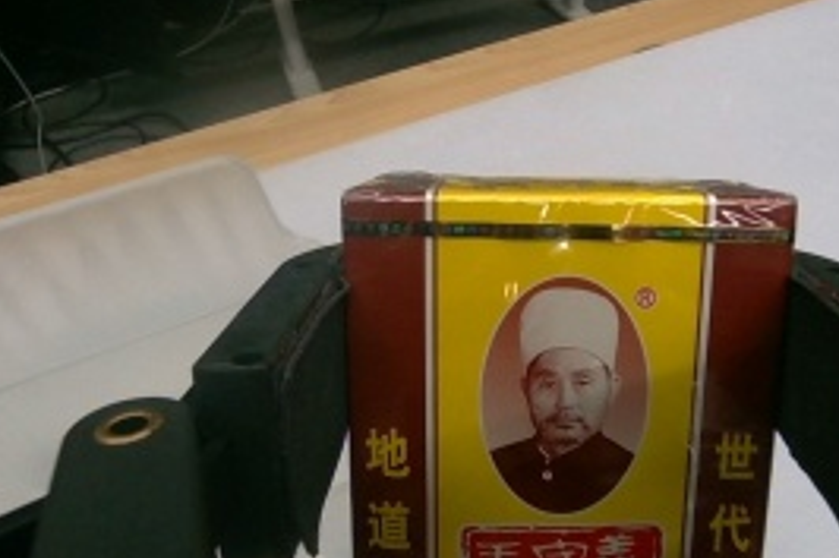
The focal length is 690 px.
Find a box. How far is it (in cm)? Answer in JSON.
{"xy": [569, 301], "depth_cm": 8.4}
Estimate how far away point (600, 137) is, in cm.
38.0
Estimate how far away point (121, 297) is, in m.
0.247
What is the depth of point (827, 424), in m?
0.078
